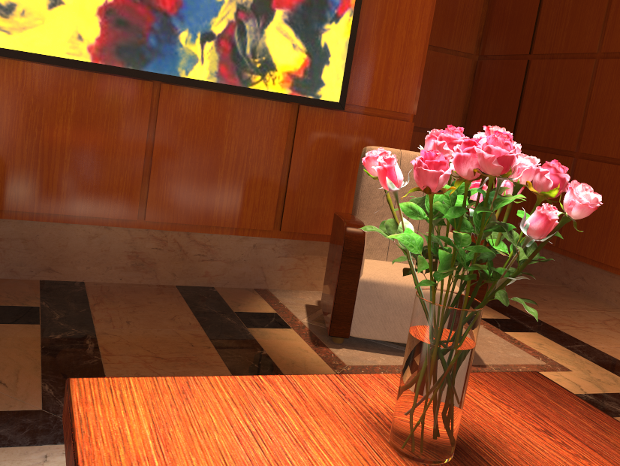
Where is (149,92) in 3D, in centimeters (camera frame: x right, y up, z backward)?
(-85, 74, -349)

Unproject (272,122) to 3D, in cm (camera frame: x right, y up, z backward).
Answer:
(-22, 63, -378)

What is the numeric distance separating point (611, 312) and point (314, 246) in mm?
2345

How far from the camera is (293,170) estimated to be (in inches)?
154

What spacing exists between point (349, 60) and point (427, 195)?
2.88m

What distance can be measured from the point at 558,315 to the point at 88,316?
308 cm

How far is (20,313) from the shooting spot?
119 inches

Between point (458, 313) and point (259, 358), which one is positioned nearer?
point (458, 313)

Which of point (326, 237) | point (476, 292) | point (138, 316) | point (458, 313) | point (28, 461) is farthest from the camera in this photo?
point (326, 237)

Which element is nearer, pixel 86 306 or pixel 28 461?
pixel 28 461

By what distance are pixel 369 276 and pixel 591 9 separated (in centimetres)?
357

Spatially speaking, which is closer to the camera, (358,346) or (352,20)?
(358,346)

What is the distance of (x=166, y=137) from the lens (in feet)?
11.7

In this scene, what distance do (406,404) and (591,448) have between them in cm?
45

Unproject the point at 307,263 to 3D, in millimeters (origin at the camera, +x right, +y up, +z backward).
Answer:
(-17, -187, -4117)

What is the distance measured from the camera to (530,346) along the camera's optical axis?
12.4 ft

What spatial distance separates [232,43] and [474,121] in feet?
12.5

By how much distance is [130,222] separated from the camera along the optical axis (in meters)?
3.63

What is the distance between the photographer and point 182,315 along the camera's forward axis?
3348 millimetres

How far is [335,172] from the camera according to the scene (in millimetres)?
4004

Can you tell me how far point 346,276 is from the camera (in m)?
3.20

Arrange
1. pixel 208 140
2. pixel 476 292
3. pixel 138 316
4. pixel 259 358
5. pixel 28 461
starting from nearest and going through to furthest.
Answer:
1. pixel 476 292
2. pixel 28 461
3. pixel 259 358
4. pixel 138 316
5. pixel 208 140

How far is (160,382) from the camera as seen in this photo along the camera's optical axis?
4.36 feet
